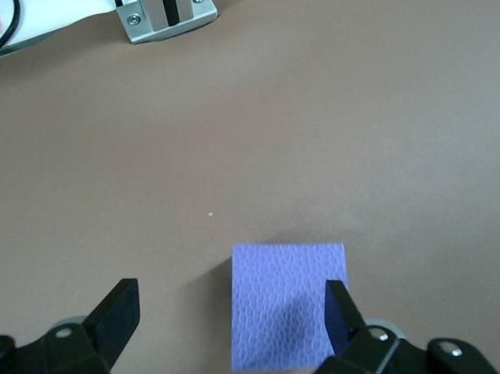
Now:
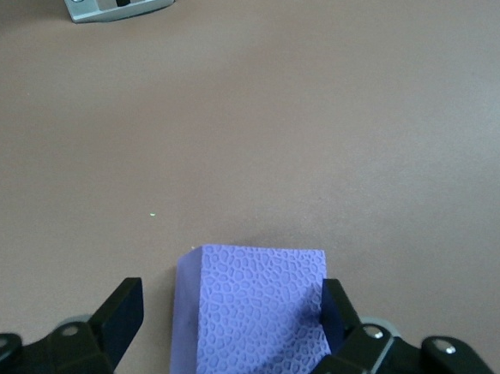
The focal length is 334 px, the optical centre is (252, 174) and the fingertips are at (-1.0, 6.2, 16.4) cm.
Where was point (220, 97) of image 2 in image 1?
[262, 106]
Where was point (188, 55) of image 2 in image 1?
[232, 67]
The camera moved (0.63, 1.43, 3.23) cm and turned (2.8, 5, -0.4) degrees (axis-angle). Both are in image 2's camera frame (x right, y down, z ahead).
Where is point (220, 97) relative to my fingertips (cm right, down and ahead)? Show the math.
In image 1: (262, 106)
Lens distortion: small
Without the rotation = (262, 106) rotated by (-2.8, -5, 0.4) degrees = (233, 123)
Disparity in y = 123 - 97 = 26 px
Pixels from centre = 123 - 174 = -51 px
Depth = (focal length × move down - pixels from centre × move ahead) / disparity = (334 × 1.43 - (-51) × 3.23) / 26 = (477.62 - (-164.73)) / 26 = 642.35 / 26 = 24.7 cm
Right of the camera = (x - centre x) × depth / focal length = (220 - 252) × 24.7 / 334 = -2.4 cm
Down from the camera = (y - centre y) × depth / focal length = (97 - 174) × 24.7 / 334 = -5.7 cm
From the fingertips = (right, down, depth) - fingertips = (-2.4, -5.7, 24.7) - (-1.0, 6.2, 16.4) = (-1.4, -11.9, 8.3) cm
If I closed now, would that point be between the fingertips? no
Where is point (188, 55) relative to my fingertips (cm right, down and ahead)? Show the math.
In image 1: (232, 67)
Lens distortion: small
Without the rotation = (232, 67) rotated by (-2.8, -5, 0.4) degrees = (204, 84)
Disparity in y = 84 - 55 = 29 px
Pixels from centre = 84 - 174 = -90 px
Depth = (focal length × move down - pixels from centre × move ahead) / disparity = (334 × 1.43 - (-90) × 3.23) / 29 = (477.62 - (-290.7)) / 29 = 768.32 / 29 = 26.5 cm
Right of the camera ≈ -5.1 cm
Down from the camera ≈ -9.6 cm
From the fingertips = (right, down, depth) - fingertips = (-5.1, -9.6, 26.5) - (-1.0, 6.2, 16.4) = (-4.1, -15.8, 10.1) cm
If I closed now, would that point be between the fingertips? no
